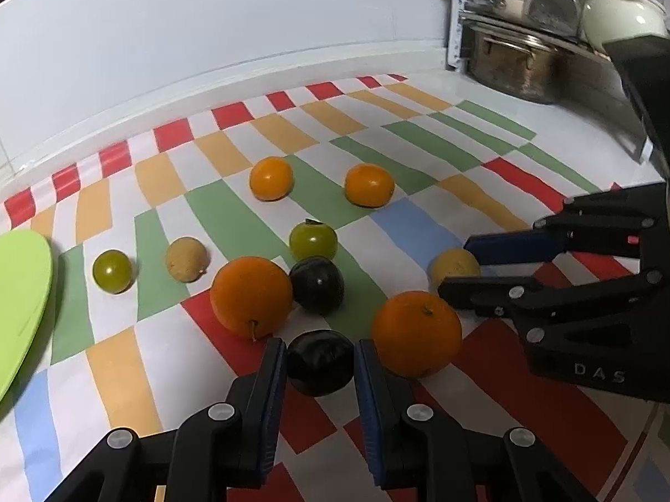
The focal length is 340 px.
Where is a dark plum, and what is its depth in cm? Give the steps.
Location: (320, 362)
Opposite edges: (320, 329), (320, 397)
Apparent span = 397 − 329 = 68 px
Actual span ≈ 2.6 cm
Depth = focal length × actual span ÷ apparent span = 340 × 2.6 ÷ 68 = 13.0 cm
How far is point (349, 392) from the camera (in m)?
0.150
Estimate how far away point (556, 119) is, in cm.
40.2
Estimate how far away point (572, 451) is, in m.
0.112
